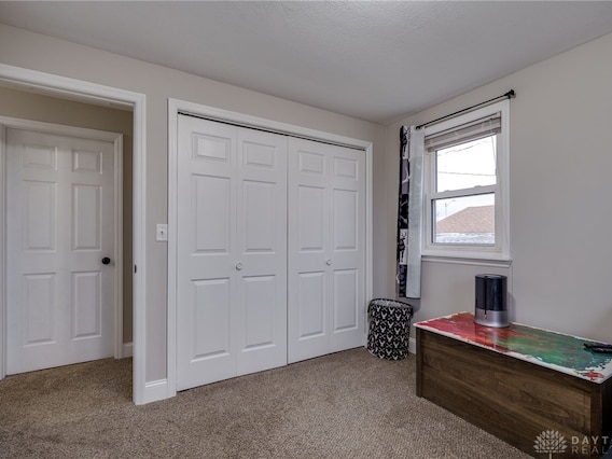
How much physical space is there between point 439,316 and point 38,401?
307 cm

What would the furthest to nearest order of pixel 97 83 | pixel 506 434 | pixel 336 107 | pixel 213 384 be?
pixel 336 107
pixel 213 384
pixel 97 83
pixel 506 434

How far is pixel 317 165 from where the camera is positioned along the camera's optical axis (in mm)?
2923

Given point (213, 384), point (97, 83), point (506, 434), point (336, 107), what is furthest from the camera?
point (336, 107)

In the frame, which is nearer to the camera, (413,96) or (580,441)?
(580,441)

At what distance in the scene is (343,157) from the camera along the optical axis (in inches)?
121

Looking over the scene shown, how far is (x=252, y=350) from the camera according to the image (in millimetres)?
2569

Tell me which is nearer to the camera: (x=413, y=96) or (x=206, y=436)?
(x=206, y=436)

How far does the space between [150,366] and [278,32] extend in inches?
90.2

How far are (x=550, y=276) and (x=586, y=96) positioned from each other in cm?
113

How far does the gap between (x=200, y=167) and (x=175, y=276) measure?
823 mm

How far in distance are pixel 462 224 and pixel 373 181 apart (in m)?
0.97

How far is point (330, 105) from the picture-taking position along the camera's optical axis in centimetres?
284

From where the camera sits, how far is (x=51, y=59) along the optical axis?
6.22 ft

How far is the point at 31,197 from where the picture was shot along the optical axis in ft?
8.58

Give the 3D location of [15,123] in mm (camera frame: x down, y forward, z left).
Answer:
(-843, 2513, 2306)

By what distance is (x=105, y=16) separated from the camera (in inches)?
67.6

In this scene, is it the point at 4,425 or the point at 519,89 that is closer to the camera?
the point at 4,425

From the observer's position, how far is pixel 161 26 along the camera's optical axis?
1.79 m

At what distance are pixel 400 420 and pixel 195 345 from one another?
4.90ft

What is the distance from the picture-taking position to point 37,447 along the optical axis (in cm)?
167

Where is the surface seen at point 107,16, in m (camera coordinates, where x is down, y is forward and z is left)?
(-1.16, 1.72, 1.08)

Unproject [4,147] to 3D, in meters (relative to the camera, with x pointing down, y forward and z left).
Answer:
(-0.65, 2.51, 2.39)
